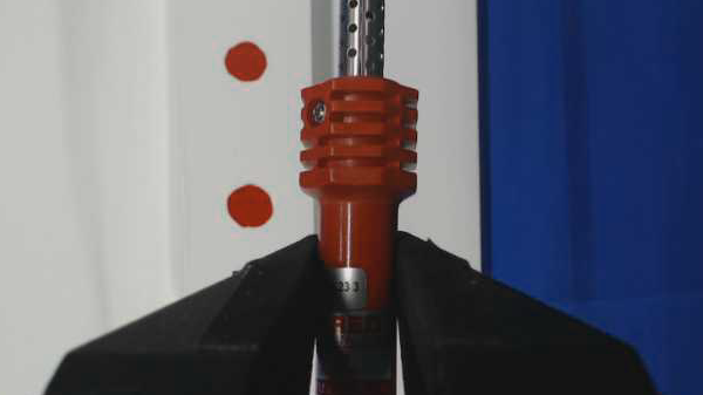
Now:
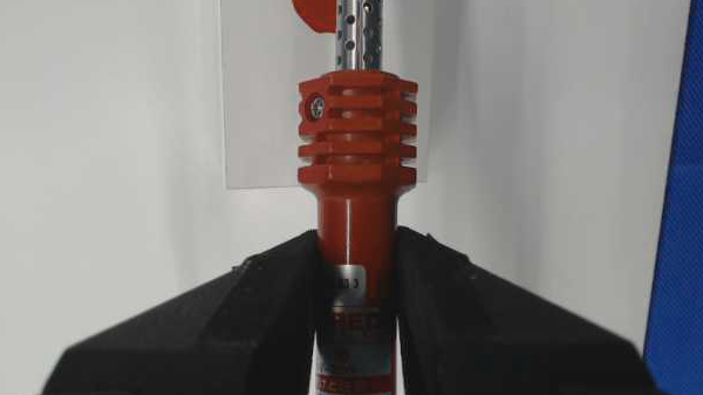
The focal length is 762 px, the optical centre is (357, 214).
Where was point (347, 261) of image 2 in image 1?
moved
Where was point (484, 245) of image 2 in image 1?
hidden
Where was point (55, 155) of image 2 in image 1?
[75, 278]
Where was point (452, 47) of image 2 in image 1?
hidden
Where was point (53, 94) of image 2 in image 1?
[75, 238]
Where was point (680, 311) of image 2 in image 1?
hidden
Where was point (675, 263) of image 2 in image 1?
hidden
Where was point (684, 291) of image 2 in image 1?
hidden
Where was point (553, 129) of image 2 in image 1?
hidden
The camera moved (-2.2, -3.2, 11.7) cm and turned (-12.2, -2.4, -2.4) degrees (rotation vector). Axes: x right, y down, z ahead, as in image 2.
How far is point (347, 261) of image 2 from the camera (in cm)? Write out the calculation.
Match in image 1: it moved, so can't triangulate
Estimated depth ≈ 14.7 cm
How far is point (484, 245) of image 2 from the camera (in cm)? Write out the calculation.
Match in image 1: hidden, so can't triangulate
Estimated depth ≈ 25.3 cm
